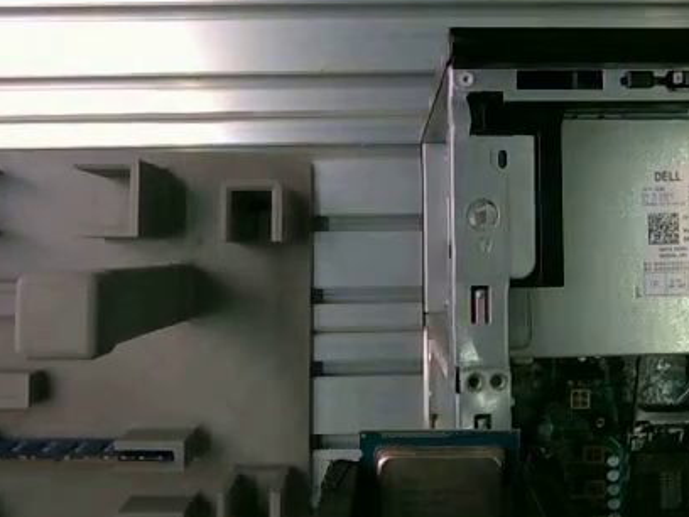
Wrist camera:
Query: Find which of the silvery square cpu at x=439, y=509 and point x=651, y=424 lies farther from the camera.
Result: Point x=651, y=424
Query: Depth to point x=588, y=83, please. Measure in meters. Roughly is fine.
Result: ~0.20 m
Query: Based on this photo, what's the distance between point x=159, y=56 and the silvery square cpu at x=439, y=509, in meters? Roughly is fine.
Result: ~0.31 m
Query: From where this photo was taken, how far away is point x=573, y=465, in meters? Roughly is fine.
Result: ~0.35 m
